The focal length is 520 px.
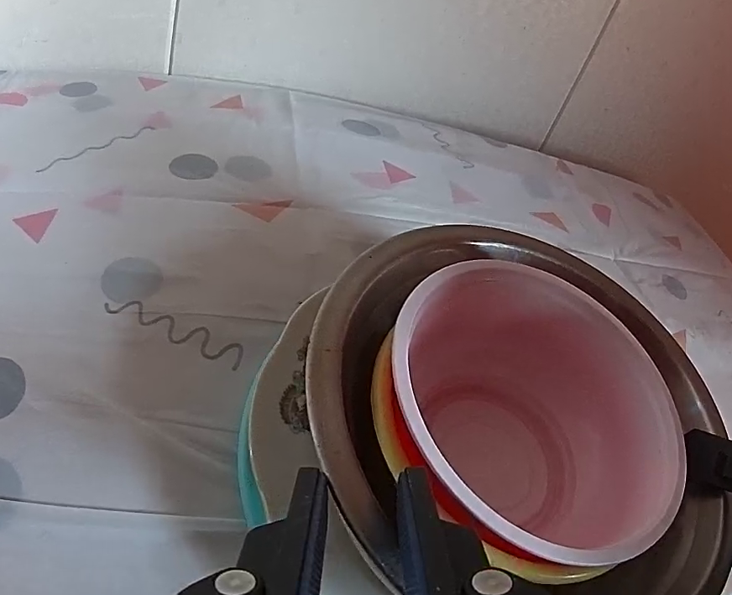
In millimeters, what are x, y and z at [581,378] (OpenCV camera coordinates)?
(84, 30, 187)

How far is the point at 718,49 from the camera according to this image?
452 millimetres

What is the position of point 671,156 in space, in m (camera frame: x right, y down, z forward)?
(0.397, -0.193, 0.572)

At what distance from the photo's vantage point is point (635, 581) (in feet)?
0.452

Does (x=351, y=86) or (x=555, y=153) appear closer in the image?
(x=351, y=86)

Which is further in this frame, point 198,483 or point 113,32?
point 113,32

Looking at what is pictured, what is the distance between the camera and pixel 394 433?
12.9 cm

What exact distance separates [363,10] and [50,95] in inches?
10.34

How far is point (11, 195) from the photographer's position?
0.244 m

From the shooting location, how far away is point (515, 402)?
0.197 meters

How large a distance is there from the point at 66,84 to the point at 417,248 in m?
0.339

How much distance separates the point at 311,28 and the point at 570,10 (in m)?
0.248

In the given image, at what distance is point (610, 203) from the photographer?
1.481 feet

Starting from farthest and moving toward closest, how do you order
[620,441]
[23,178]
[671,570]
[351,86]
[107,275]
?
[351,86]
[23,178]
[107,275]
[620,441]
[671,570]

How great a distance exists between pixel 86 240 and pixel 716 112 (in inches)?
27.23

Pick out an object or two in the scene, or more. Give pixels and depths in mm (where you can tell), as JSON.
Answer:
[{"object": "steel bowl", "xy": [342, 366]}, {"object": "tablecloth", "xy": [44, 349], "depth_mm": 190}, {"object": "pink tub", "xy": [540, 425], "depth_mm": 194}]

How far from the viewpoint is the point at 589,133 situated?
53.1cm

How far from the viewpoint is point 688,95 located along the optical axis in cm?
50.1
